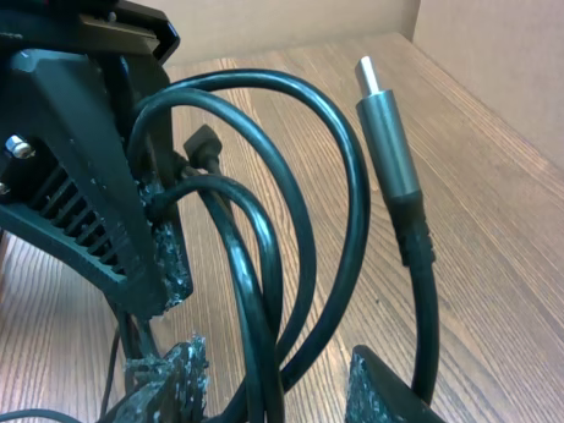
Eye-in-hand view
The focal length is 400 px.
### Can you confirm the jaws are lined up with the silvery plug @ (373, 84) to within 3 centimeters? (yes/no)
no

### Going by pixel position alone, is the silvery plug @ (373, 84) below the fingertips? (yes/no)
no

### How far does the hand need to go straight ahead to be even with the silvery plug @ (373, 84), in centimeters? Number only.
1.3

